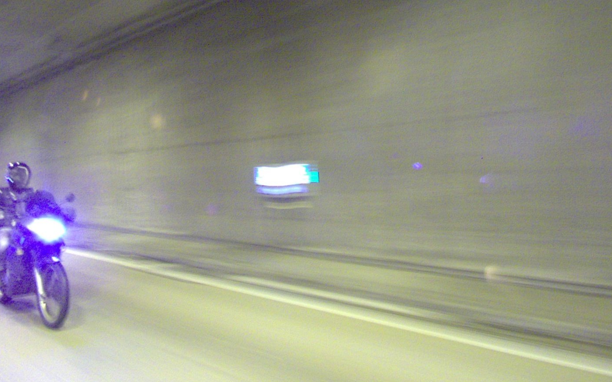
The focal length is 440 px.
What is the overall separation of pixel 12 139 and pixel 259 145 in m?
13.2

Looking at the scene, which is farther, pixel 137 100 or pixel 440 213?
pixel 137 100

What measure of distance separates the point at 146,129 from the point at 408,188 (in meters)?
6.70

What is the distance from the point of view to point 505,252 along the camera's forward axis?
5.57 m

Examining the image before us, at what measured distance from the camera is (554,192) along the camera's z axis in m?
5.21

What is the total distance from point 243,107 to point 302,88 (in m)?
1.40

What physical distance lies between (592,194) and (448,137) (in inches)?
67.2

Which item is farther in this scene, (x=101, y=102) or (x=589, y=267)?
(x=101, y=102)

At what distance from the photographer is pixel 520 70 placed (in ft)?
17.5

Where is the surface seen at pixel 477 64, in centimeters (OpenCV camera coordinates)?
(215, -155, 561)

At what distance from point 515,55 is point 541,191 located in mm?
1590

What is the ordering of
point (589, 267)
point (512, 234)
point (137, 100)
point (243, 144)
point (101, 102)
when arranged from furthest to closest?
point (101, 102) → point (137, 100) → point (243, 144) → point (512, 234) → point (589, 267)

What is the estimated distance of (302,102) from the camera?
7334mm

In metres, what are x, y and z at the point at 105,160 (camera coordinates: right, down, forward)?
(-5.38, -0.81, 11.43)

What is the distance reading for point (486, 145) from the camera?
18.2 feet

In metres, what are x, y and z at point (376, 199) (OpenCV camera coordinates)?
(1.04, 0.12, 6.58)

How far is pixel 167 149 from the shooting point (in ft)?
31.9

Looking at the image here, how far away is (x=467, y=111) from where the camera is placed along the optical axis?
5.71 metres

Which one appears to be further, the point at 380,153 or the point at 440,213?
the point at 380,153

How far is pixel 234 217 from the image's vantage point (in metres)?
8.50

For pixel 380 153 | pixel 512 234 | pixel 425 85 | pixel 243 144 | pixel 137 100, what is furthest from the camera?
pixel 137 100

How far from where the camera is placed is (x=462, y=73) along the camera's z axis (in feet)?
18.6

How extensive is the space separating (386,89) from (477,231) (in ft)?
7.42
